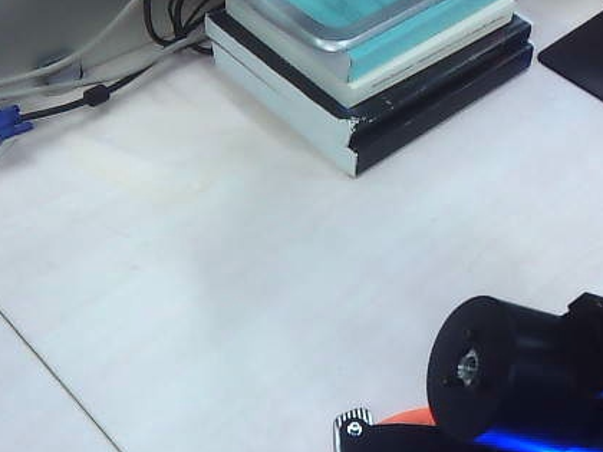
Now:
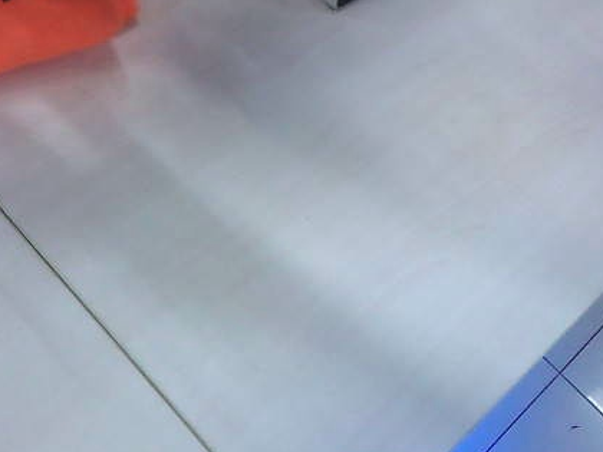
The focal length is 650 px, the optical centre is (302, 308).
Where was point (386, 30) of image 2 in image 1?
[402, 191]
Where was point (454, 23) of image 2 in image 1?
[464, 179]
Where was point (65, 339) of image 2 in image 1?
out of view
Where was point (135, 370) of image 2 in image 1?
out of view
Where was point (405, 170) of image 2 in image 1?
[431, 317]
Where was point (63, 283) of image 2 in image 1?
[115, 450]
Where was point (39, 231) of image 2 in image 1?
[93, 402]
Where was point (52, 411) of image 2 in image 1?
out of view
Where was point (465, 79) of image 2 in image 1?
[479, 229]
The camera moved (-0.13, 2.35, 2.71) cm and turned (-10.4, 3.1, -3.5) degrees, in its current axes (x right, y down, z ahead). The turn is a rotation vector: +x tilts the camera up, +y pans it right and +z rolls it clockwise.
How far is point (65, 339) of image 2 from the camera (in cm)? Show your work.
Same point in image 1: out of view, so can't triangulate
Depth by eye ≈ 40.8 cm
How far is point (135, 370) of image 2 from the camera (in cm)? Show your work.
Same point in image 1: out of view, so can't triangulate
Depth by eye ≈ 40.8 cm
